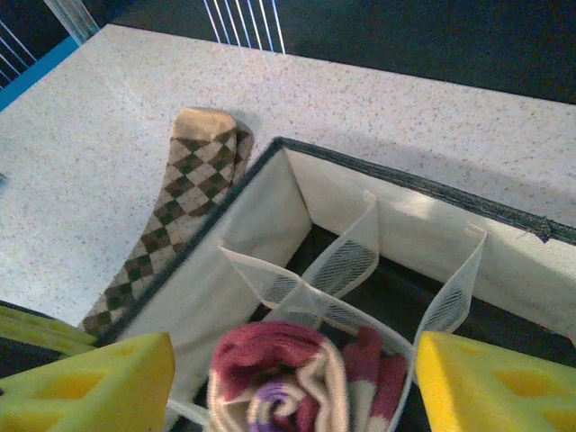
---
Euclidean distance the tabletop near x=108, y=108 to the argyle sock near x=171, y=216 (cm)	24.0
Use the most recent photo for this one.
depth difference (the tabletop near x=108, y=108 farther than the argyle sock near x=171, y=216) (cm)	13.7
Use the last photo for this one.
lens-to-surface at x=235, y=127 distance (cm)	36.0
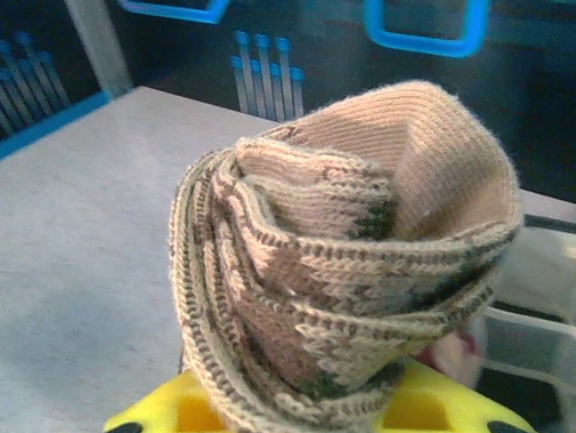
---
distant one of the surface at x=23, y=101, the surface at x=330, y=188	surface at x=23, y=101
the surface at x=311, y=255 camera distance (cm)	5.9
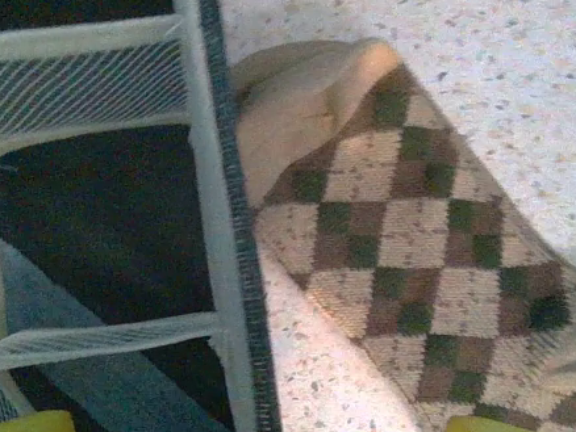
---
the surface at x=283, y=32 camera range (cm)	20.6
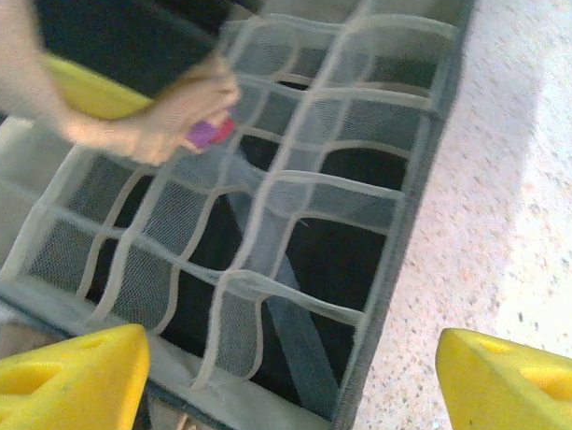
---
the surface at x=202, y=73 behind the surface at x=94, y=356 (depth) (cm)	7.0
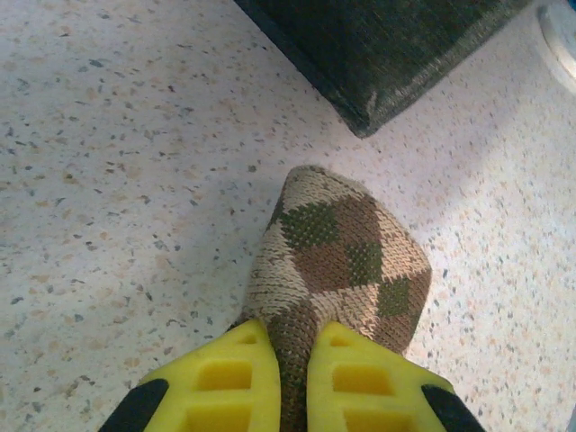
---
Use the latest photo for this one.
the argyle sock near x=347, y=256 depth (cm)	9.0
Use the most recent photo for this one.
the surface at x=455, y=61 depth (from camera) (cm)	14.7
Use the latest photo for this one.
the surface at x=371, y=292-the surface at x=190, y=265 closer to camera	surface at x=371, y=292
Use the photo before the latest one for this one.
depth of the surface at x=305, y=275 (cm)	27.3
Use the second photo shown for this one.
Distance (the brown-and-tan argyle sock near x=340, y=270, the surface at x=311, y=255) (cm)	0.4
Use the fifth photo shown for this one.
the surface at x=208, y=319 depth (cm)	12.2
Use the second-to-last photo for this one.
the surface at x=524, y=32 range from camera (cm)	32.1
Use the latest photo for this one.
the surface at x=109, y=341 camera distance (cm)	10.7
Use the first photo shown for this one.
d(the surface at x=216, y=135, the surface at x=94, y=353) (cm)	31.5
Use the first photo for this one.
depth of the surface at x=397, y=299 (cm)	25.5
